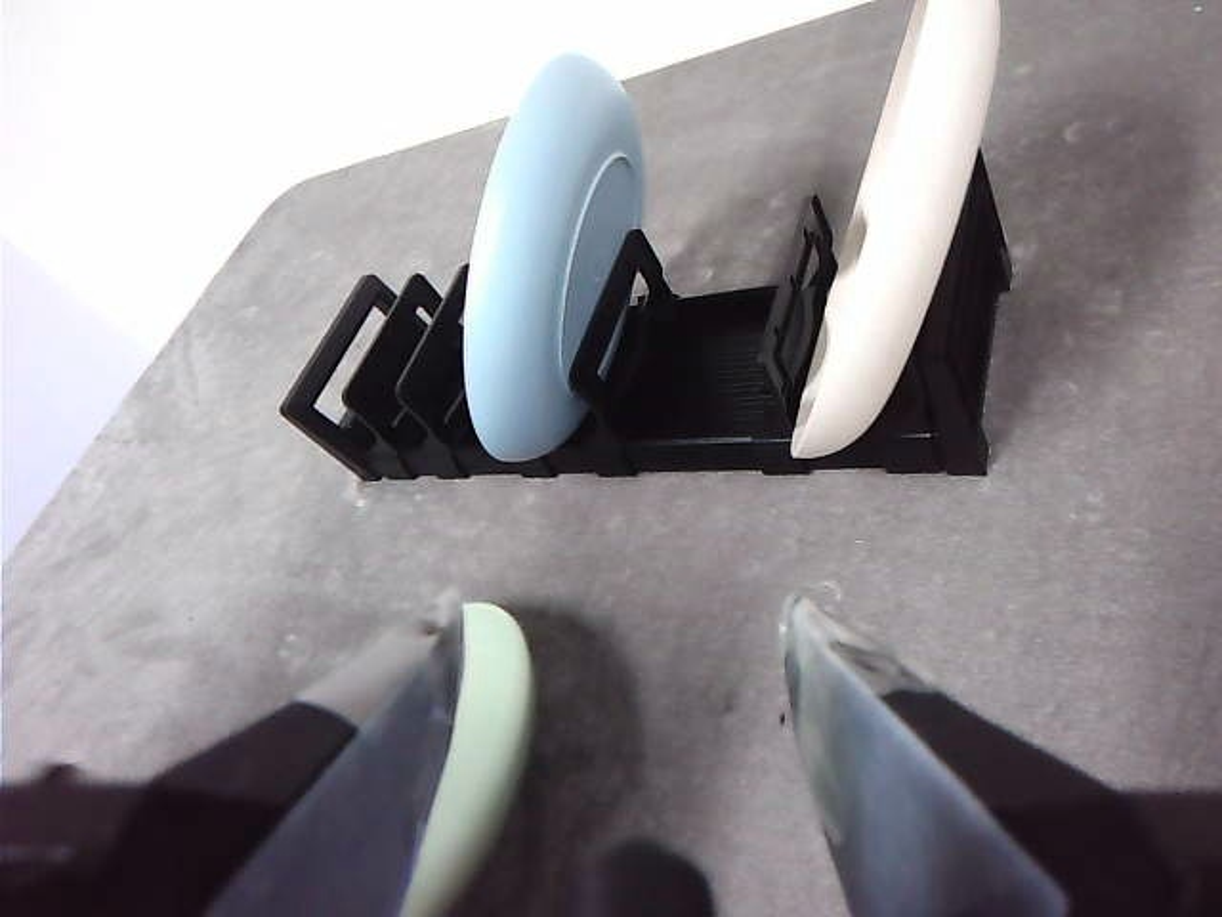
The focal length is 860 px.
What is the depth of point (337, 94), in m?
0.855
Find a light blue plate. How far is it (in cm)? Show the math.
Location: (552, 277)
Endpoints: (490, 455), (602, 68)
Size in the image = √((602 − 490)² + (455 − 68)²) = 403 px
Actual size ≈ 18.3 cm
Depth = focal length × actual size ÷ size in the image = 860 × 18.3 ÷ 403 = 39.1 cm
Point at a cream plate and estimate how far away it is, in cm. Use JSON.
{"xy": [898, 218], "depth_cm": 25.5}
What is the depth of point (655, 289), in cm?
49.1
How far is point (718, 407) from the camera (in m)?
0.453
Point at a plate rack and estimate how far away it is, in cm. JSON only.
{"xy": [715, 394], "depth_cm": 46.0}
